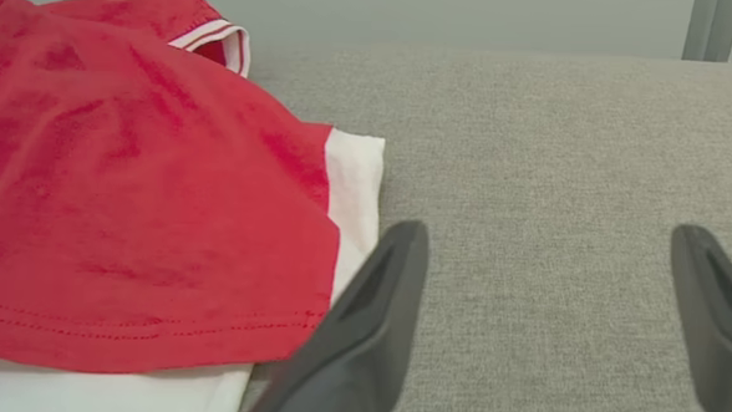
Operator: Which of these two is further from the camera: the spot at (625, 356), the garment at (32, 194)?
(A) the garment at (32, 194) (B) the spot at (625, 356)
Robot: (A) the garment at (32, 194)
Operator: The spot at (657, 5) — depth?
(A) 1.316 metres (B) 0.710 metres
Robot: (B) 0.710 metres
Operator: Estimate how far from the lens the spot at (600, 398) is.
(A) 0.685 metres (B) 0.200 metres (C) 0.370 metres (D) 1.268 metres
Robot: (B) 0.200 metres
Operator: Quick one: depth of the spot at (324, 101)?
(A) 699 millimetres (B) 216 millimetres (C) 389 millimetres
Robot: (C) 389 millimetres
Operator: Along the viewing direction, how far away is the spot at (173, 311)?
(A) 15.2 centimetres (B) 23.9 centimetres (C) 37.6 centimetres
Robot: (B) 23.9 centimetres
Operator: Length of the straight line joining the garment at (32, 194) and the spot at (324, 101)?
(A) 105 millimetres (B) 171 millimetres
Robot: (B) 171 millimetres
